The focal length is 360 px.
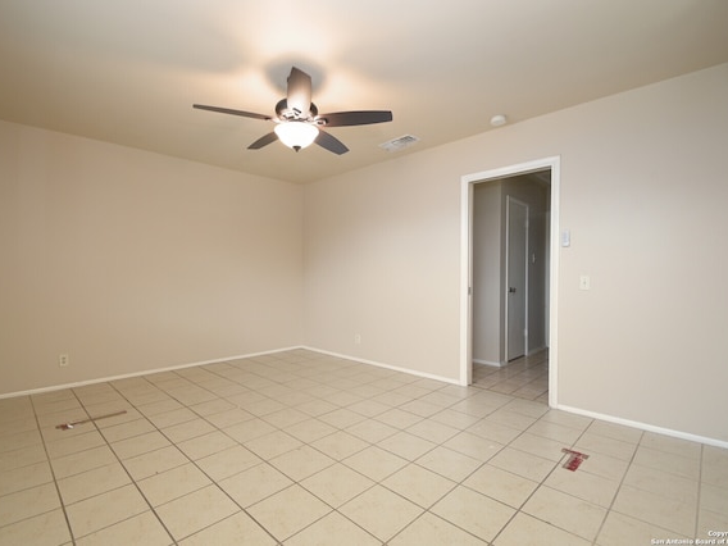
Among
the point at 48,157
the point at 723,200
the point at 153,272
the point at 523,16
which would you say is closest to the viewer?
the point at 523,16

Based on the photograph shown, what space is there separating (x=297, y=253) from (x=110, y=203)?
2.58 metres

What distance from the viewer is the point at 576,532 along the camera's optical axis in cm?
171

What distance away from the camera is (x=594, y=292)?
303 centimetres

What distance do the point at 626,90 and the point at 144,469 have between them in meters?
4.29

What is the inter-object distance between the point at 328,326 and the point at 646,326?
12.2ft

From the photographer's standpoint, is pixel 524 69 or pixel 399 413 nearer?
pixel 524 69

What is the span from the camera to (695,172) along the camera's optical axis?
2623mm

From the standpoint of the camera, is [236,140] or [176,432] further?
[236,140]

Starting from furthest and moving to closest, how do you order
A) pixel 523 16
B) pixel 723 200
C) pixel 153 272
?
pixel 153 272, pixel 723 200, pixel 523 16

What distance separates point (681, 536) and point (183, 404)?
345 cm

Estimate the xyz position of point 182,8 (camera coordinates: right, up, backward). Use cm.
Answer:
(-98, 142, -192)

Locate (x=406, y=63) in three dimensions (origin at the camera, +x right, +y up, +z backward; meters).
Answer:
(0.28, 1.41, -2.45)

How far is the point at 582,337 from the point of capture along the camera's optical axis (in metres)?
3.10

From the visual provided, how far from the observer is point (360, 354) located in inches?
193

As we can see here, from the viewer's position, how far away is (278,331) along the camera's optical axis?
18.0 feet

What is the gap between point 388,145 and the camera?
13.0ft

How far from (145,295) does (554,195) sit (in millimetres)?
4446

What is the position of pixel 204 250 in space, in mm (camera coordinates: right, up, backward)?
(-2093, 293, -4670)

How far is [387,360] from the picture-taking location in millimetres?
4583

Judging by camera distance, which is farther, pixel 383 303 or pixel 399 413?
pixel 383 303

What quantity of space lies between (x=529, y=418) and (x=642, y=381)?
86cm

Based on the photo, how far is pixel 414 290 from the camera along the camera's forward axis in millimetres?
4311
